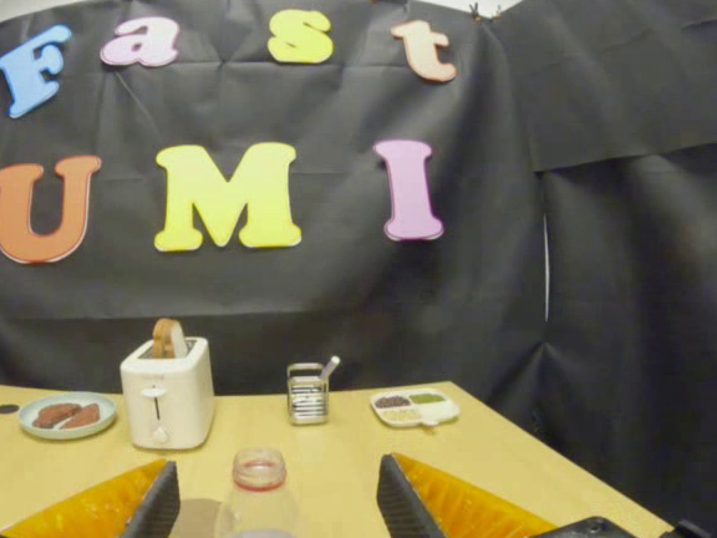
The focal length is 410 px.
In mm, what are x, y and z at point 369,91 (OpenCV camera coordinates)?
(53, -564, 1040)

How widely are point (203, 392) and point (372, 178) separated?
706 mm

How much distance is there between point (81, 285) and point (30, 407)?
0.38 metres

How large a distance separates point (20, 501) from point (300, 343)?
2.350 ft

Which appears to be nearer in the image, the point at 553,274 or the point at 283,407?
the point at 283,407

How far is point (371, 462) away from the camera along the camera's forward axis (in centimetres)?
52.7

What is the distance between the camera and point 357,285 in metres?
0.98

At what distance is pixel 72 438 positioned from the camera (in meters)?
0.50

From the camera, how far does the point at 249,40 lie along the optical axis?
3.170 ft

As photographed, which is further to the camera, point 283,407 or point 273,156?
point 273,156

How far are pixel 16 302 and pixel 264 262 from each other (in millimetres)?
668

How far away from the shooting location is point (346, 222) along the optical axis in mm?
987

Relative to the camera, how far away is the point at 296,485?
1.484ft

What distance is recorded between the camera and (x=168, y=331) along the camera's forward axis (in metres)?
0.62

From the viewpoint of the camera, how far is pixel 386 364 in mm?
995

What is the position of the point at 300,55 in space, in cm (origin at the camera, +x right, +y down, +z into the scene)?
(-12.6, -70.0, 100.5)
